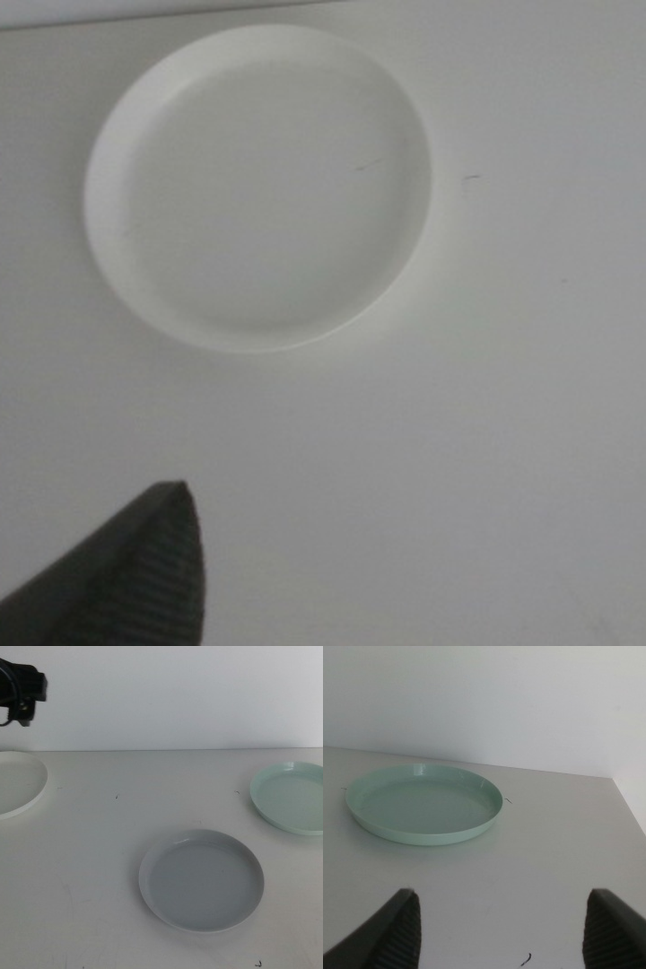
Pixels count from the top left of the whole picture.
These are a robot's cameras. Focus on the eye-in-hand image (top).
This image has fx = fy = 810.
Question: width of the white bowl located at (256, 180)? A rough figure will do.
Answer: 19 centimetres

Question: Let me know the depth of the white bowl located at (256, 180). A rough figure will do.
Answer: 44 centimetres

